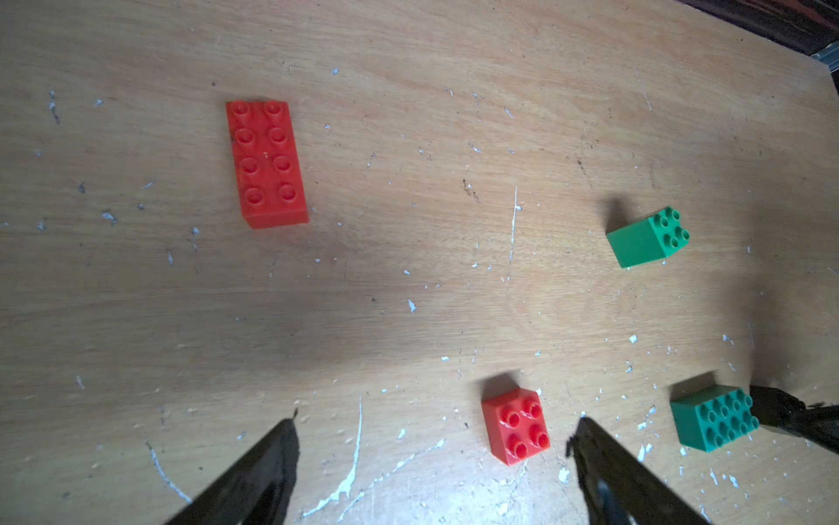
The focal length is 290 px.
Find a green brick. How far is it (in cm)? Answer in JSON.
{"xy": [712, 416], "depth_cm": 23.1}
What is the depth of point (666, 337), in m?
0.261
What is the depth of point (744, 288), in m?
0.312
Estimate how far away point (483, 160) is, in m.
0.235
